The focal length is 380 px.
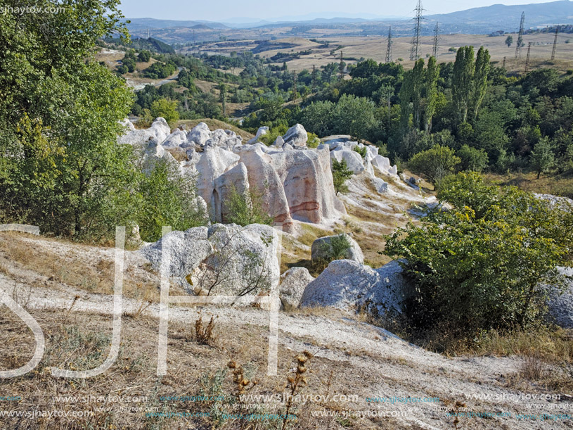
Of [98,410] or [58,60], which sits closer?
[98,410]

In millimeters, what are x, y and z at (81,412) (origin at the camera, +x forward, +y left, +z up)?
(4109, 2213, -2129)

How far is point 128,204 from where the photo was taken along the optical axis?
1342cm

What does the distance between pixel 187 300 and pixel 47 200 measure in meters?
6.12

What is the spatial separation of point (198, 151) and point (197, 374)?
3143cm

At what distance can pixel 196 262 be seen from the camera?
12819 millimetres

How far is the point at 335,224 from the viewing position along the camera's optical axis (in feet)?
105

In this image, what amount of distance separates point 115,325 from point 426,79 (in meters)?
60.6

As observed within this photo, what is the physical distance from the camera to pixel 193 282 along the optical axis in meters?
12.3

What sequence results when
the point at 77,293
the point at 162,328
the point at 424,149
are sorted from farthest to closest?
the point at 424,149 > the point at 77,293 > the point at 162,328

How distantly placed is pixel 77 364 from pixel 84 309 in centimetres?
290

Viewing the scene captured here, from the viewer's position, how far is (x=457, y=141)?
59.8 m

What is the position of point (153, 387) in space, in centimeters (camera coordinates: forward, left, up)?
(484, 169, -219)

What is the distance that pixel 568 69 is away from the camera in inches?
2960

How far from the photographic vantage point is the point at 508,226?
10.7 meters

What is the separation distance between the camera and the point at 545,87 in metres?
67.1

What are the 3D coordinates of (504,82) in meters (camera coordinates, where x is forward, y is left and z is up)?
(73.86, -42.10, 25.54)

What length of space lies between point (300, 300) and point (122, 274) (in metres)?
6.77

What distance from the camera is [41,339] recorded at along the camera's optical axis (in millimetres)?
5317

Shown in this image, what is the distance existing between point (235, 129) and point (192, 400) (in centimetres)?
6379

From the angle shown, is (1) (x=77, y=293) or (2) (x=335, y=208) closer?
(1) (x=77, y=293)

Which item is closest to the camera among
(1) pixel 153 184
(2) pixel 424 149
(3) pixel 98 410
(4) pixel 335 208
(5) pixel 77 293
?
(3) pixel 98 410

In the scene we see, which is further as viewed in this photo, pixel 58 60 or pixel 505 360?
pixel 58 60
